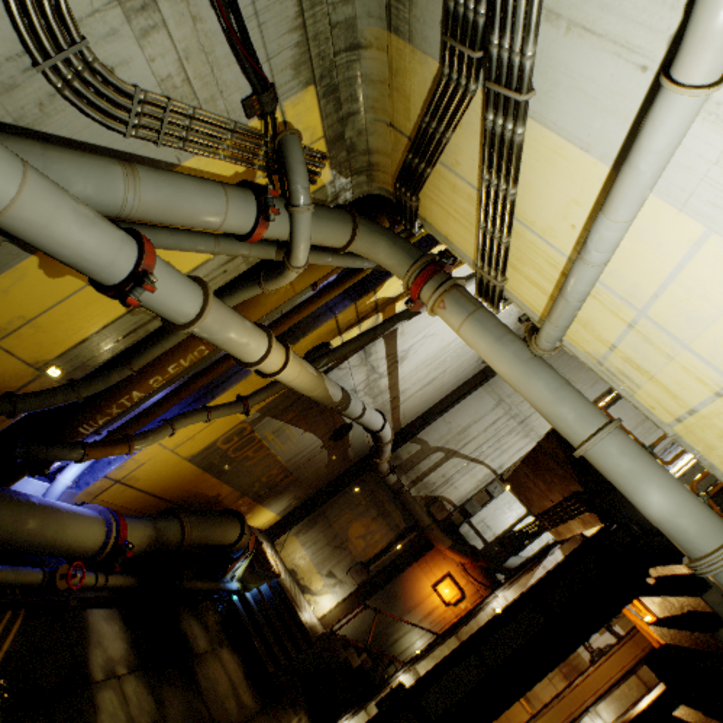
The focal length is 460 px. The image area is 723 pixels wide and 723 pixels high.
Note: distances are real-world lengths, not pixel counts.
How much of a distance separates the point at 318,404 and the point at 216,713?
645 centimetres

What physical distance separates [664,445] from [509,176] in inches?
626

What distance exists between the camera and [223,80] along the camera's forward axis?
4499 mm

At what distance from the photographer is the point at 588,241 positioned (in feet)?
12.9

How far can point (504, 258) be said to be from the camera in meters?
5.24

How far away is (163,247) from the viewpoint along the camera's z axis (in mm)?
4882

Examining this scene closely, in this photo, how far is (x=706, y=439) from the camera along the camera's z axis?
180 inches

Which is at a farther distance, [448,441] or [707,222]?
[448,441]

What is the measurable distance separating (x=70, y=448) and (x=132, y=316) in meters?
1.98

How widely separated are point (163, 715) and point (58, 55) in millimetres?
8398

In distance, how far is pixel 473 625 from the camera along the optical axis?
12418 mm

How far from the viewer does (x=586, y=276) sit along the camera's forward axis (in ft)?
13.8

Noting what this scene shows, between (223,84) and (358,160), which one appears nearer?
(223,84)

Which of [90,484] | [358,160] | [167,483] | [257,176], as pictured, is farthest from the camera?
[167,483]

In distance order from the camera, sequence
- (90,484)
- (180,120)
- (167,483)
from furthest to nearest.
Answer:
(167,483), (90,484), (180,120)

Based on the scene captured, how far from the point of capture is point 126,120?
161 inches

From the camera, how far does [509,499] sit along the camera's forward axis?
16.3 m

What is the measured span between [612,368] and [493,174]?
92.6 inches

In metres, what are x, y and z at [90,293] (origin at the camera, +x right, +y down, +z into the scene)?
(-3.15, -0.78, 5.15)

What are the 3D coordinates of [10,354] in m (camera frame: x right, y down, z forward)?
(-4.04, -0.08, 5.02)

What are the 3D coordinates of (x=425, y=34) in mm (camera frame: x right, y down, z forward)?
(560, -2996, 4427)

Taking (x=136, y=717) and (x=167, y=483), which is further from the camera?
(x=167, y=483)

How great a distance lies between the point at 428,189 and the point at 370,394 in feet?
25.4
